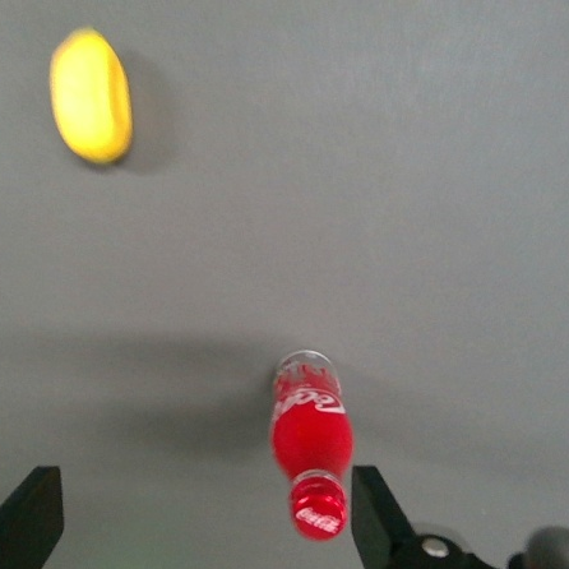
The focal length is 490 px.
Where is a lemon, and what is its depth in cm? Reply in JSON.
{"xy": [92, 96], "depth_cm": 32.9}
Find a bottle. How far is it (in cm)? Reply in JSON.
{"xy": [311, 440], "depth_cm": 26.6}
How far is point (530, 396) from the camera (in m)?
0.398
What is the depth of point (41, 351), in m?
0.421
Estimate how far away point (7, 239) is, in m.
0.401
